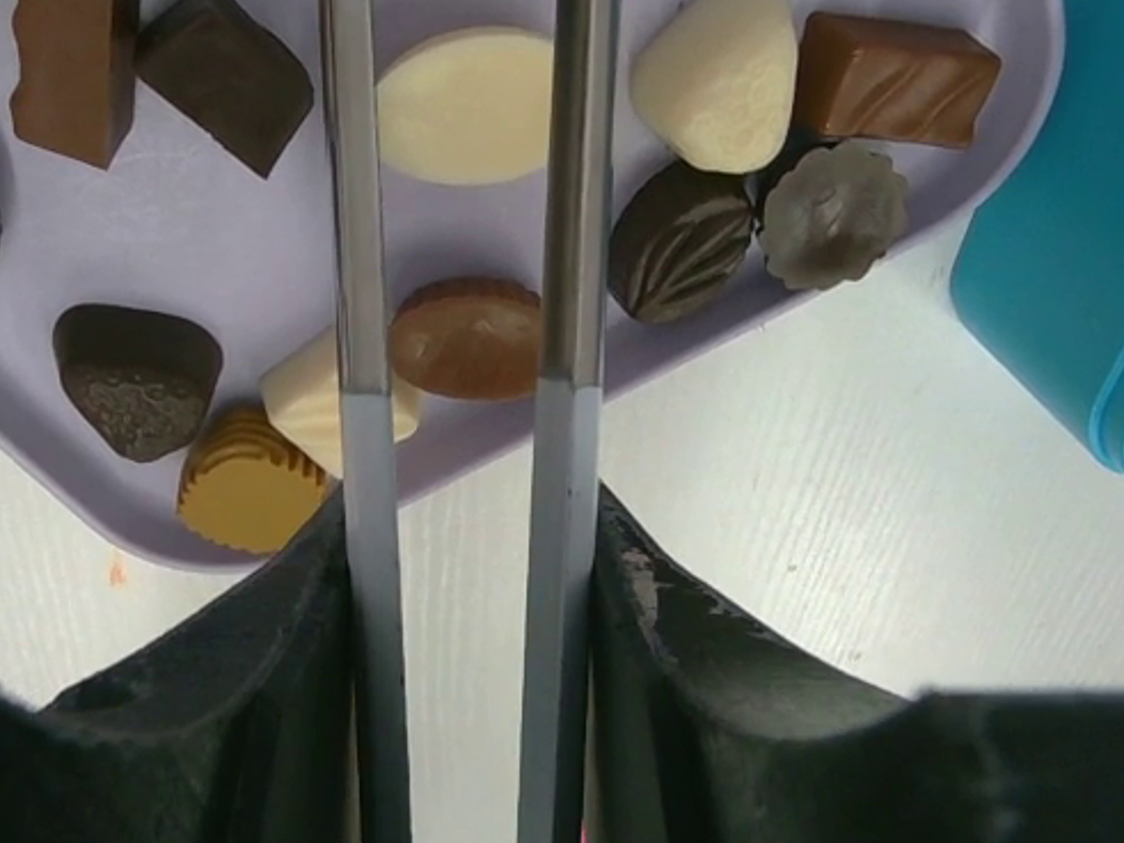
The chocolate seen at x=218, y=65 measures 2 cm across.
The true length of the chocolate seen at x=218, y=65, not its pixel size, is 3 cm.
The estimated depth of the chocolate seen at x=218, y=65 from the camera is 15 cm.
